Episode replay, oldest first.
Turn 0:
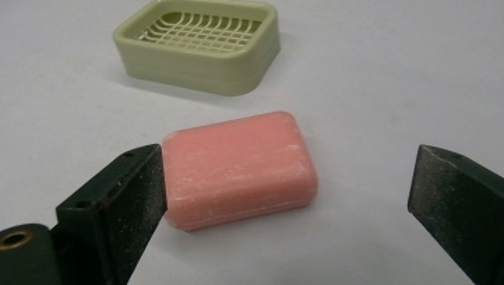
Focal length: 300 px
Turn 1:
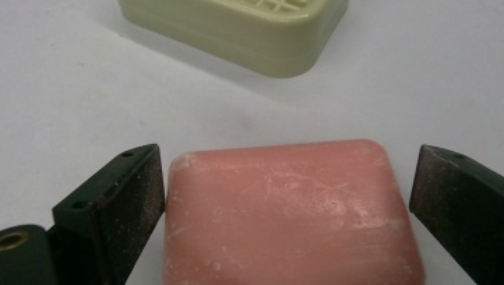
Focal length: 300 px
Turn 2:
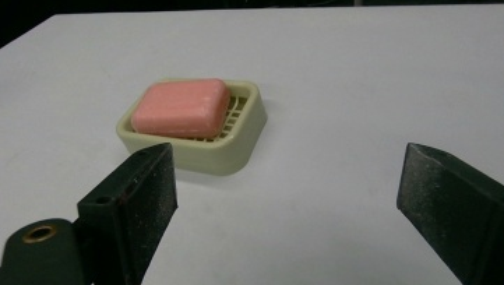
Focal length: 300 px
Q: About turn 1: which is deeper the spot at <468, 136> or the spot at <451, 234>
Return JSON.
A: {"answer": "spot at <468, 136>"}
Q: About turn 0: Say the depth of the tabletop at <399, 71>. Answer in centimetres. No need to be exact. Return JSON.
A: {"answer_cm": 23}
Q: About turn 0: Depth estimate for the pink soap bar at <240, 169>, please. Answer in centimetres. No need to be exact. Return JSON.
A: {"answer_cm": 15}
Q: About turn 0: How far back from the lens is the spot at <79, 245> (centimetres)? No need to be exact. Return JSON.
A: {"answer_cm": 6}
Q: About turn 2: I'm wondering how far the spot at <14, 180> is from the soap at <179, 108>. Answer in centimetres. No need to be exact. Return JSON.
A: {"answer_cm": 20}
